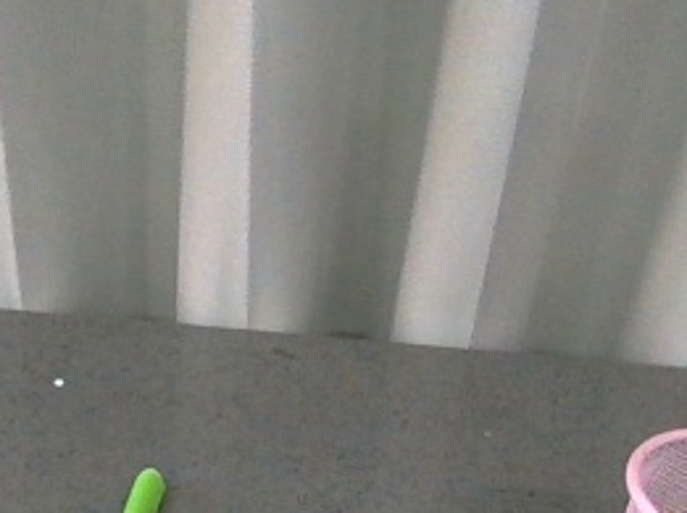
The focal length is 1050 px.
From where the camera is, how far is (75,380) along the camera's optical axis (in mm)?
623

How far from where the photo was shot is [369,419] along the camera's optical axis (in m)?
0.620

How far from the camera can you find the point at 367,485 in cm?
55.9

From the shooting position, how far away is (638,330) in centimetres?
74.1

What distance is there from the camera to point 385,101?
0.668 m

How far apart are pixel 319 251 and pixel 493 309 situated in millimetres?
120

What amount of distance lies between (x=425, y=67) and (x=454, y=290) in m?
0.144

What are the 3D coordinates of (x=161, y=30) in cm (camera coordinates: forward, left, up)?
(62.6, 10.8, 13.2)

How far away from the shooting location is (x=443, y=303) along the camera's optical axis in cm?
70.2

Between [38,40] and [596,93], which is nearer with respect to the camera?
[38,40]

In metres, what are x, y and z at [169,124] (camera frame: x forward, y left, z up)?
(0.650, 0.108, 0.080)

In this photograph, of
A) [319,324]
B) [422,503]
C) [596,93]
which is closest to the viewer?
[422,503]

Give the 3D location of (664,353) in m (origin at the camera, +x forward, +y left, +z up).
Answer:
(0.730, -0.213, -0.067)

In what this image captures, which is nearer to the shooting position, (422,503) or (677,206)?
(422,503)

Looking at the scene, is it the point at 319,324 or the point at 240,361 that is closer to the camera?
the point at 240,361

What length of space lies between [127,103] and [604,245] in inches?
12.81

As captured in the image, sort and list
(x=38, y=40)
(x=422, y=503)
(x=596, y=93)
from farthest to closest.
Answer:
(x=596, y=93) > (x=38, y=40) > (x=422, y=503)

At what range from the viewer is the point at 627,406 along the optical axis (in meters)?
0.664

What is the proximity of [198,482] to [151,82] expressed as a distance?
0.250 m

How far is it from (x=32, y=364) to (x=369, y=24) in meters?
0.288

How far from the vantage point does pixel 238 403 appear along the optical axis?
618 millimetres

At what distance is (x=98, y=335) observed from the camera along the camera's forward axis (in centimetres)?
67.4

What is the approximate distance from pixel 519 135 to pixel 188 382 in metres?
0.245
